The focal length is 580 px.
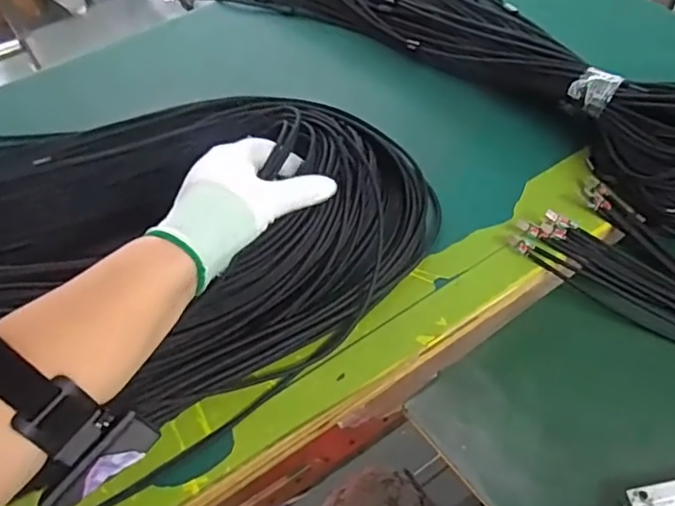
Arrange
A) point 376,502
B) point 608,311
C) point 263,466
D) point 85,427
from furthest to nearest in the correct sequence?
point 376,502 → point 608,311 → point 263,466 → point 85,427

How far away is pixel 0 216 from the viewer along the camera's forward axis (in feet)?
1.84

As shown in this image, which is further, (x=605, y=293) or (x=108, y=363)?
(x=605, y=293)

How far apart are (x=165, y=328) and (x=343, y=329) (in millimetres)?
139

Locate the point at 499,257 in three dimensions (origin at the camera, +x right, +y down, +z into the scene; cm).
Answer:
(13.9, 0.5, 48.9)

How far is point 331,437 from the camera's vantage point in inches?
30.06

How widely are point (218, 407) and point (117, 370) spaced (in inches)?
4.11

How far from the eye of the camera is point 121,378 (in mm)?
362

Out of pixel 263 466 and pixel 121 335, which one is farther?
pixel 263 466

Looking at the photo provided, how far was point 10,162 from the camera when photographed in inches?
23.66

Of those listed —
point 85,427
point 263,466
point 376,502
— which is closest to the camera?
point 85,427

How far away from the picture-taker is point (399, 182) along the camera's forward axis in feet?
1.73

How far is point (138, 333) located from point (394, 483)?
38.5 centimetres

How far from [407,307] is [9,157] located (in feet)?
1.39

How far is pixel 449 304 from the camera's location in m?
0.47

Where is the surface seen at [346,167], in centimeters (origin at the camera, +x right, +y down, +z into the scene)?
(0.9, -6.8, 48.2)

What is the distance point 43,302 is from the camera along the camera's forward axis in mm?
342

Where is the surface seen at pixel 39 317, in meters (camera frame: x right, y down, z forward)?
(-0.163, 0.037, 0.338)

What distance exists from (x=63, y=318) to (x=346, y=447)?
1.661ft

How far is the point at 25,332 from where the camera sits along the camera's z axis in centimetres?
33.2

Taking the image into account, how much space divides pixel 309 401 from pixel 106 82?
56.4 cm

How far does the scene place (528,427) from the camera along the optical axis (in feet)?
1.34

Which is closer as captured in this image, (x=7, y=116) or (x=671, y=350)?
(x=671, y=350)
